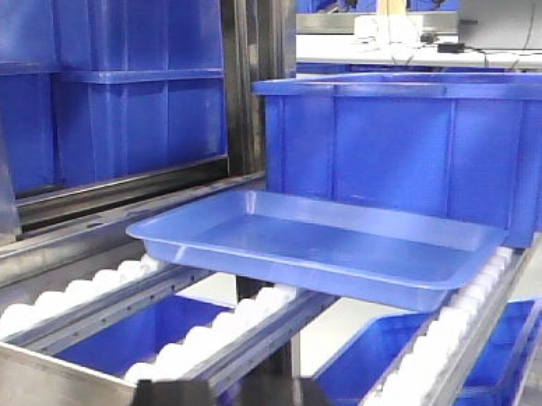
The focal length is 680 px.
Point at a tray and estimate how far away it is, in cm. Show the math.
Pixel: (326, 247)
Edges: (158, 217), (477, 272)
Span in the image = sqrt((477 - 158)^2 + (272 - 217)^2) = 324 px
Real span: about 32.4 cm
Depth = focal length * real span / span in the image = 680 * 32.4 / 324 = 68.0 cm
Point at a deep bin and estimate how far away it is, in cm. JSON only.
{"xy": [416, 147], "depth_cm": 75.4}
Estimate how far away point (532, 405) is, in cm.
36.8
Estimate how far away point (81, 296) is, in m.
0.592
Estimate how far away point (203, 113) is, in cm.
108.5
